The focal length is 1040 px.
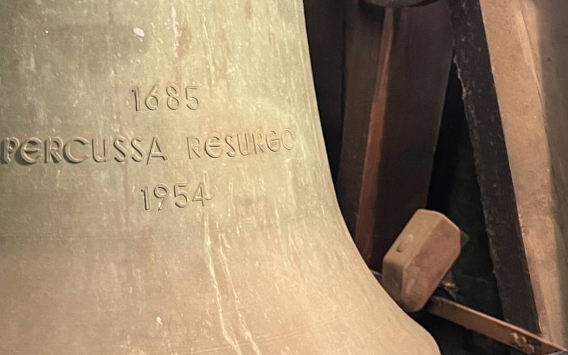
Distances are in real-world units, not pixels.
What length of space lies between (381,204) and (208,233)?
1.18 m

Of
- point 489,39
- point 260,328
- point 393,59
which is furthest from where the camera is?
point 393,59

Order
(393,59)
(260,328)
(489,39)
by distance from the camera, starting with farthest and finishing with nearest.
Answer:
(393,59) → (489,39) → (260,328)

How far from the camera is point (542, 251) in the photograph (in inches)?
75.2

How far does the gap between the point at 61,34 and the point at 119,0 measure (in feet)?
0.26

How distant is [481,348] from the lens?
2.35 metres

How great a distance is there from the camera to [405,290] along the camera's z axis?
209 centimetres

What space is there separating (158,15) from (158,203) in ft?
0.74

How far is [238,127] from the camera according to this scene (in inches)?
51.2

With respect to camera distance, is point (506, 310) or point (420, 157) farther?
point (420, 157)

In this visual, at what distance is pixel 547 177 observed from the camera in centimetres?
192

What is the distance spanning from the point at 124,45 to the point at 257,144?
211 millimetres

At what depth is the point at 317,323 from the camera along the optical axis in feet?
4.26

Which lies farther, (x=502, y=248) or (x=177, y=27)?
(x=502, y=248)

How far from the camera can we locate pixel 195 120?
1265 millimetres

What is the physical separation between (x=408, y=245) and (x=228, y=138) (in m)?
0.90

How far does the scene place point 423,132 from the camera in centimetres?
238

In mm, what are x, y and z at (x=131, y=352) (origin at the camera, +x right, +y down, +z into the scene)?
(-173, 198, 1175)

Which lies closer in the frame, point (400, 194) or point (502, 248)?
point (502, 248)

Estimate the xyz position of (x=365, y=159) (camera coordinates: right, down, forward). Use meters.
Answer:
(0.19, -0.04, 2.36)

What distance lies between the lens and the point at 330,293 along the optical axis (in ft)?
4.43

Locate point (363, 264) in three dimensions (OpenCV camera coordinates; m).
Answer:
(0.11, 0.12, 1.48)

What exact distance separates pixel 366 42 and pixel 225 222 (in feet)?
3.96
